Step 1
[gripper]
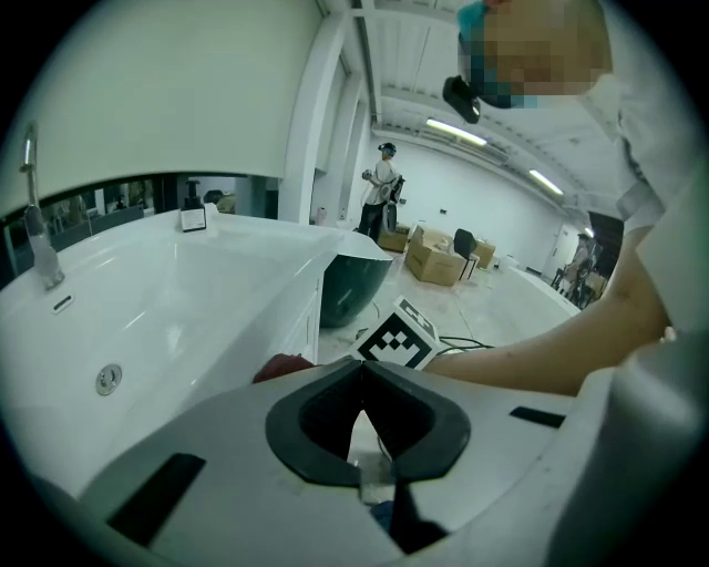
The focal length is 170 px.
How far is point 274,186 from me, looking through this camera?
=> About 1.44 m.
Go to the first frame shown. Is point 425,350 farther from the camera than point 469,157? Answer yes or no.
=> No.
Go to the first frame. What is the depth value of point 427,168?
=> Around 3.58 m.
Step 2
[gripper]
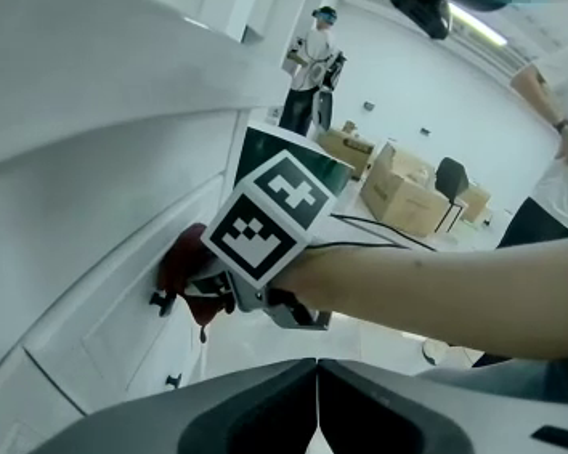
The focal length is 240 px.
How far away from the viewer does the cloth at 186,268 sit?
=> 0.25 m.
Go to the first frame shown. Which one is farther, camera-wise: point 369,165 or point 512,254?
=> I think point 512,254.
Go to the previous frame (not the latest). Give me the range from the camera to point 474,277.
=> The depth is 3.05 m.
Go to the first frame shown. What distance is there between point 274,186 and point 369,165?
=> Around 3.17 m, point to point.
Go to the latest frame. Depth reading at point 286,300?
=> Point 286,300 sits about 0.22 m away.
